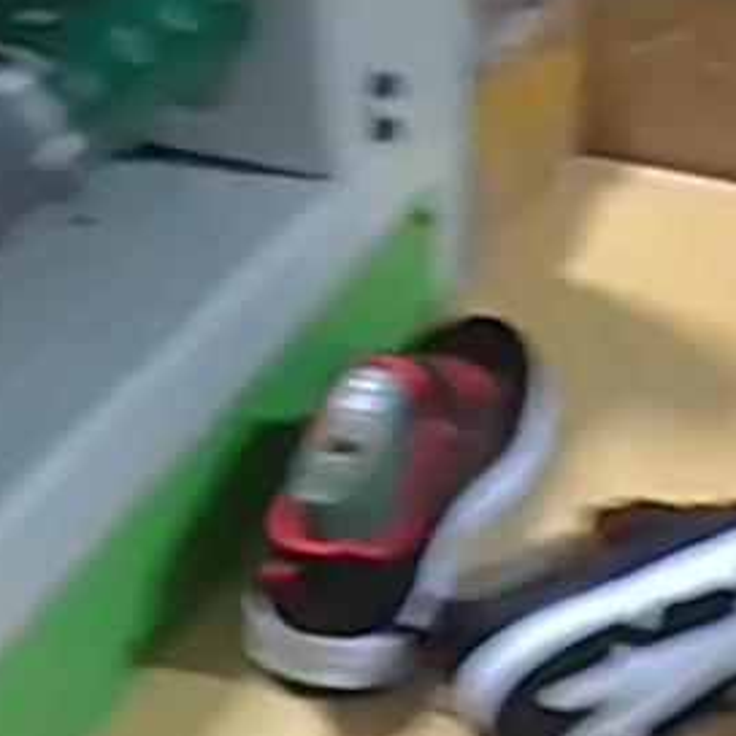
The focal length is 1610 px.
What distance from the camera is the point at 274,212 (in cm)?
77.8

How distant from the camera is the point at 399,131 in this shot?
0.82 metres

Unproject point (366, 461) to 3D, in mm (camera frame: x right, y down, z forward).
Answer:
(-1, 39, 670)

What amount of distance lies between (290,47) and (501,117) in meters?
0.28

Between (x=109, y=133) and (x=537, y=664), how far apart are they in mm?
281

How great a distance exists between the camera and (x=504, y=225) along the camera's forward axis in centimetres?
101.7

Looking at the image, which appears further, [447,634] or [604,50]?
[604,50]

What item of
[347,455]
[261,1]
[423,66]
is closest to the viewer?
[347,455]

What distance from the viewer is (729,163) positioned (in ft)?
3.46

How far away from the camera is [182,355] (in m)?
0.74

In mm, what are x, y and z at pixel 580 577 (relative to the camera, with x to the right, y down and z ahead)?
(88, 87, 660)

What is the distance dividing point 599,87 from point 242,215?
372 millimetres

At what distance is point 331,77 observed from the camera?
0.78 meters

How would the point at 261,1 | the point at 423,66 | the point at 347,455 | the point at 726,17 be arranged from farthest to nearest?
the point at 726,17 → the point at 423,66 → the point at 261,1 → the point at 347,455

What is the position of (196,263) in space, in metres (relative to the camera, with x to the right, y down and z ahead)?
(-0.079, -0.047, 0.746)

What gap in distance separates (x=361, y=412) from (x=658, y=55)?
453mm

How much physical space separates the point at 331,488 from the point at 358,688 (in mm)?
92

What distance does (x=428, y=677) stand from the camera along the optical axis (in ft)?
2.25

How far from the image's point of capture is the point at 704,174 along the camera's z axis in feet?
3.46

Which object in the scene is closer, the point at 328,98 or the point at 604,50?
the point at 328,98

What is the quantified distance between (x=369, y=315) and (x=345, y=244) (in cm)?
5.3

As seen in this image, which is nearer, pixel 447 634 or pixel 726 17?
pixel 447 634

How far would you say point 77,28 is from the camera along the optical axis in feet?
2.21
